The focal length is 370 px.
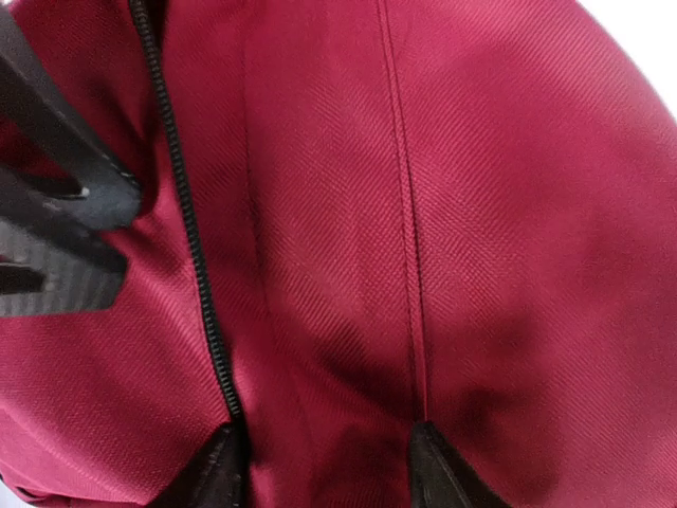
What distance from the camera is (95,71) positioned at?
8.9 centimetres

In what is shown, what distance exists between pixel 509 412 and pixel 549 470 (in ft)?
0.08

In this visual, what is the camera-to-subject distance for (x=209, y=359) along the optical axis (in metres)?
0.09

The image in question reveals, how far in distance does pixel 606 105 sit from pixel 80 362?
0.549 ft

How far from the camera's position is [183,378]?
8.9 centimetres

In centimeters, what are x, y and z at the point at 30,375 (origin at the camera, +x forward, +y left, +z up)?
(8.2, 9.3, -3.7)

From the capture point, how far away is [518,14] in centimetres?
8.0

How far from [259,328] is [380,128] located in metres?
0.06

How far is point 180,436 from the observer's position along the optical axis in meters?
0.09

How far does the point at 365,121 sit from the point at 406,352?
0.204ft

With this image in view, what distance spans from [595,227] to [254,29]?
0.11 m

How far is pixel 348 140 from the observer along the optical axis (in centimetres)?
9.3

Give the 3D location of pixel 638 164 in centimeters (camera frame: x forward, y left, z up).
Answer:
(7.7, -8.8, 2.6)

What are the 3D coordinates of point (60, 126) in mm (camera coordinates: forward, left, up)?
(62, 60, 28)

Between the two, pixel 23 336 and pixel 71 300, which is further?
pixel 23 336

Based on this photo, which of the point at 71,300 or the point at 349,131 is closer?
the point at 71,300

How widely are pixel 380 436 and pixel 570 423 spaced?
5.6cm

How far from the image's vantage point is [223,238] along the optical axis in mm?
95

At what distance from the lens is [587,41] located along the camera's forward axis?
0.07m

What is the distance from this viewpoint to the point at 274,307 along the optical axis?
9.6 centimetres
